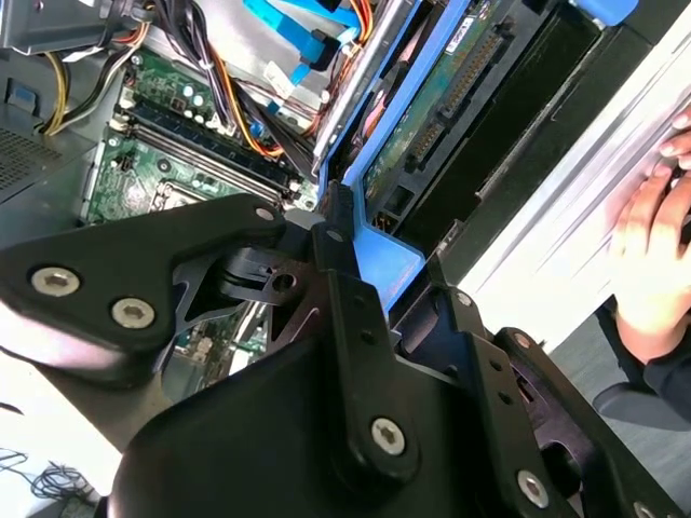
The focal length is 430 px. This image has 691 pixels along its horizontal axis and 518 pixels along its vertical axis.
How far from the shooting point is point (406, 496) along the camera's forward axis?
6.5 cm

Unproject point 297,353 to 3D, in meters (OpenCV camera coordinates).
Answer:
(-0.009, 0.019, 0.082)

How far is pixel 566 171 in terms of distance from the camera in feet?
1.285

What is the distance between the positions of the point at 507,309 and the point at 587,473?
40.6 cm

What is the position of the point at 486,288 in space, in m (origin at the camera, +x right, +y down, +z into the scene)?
(0.153, 0.036, 0.459)

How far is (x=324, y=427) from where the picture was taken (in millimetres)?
70

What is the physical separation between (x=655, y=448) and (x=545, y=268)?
216.3cm

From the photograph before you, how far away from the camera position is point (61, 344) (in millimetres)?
62

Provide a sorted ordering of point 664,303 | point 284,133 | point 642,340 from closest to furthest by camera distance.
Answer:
point 284,133
point 664,303
point 642,340

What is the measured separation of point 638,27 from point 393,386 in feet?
0.629

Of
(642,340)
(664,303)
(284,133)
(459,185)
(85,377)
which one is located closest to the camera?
(85,377)

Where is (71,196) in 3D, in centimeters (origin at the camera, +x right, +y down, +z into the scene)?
(-23.4, -5.0, 36.3)

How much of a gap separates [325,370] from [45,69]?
38.4 centimetres

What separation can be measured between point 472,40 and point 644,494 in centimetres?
12.0

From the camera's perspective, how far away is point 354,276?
0.353 feet

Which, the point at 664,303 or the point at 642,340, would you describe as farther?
the point at 642,340

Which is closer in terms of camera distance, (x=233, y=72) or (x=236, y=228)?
(x=236, y=228)

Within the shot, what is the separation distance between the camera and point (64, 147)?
1.116ft

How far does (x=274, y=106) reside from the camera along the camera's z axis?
0.304m

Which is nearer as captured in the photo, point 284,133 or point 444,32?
point 444,32

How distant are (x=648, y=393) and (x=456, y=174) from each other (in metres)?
0.766

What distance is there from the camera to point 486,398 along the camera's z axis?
0.084m

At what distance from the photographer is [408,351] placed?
13.1 cm
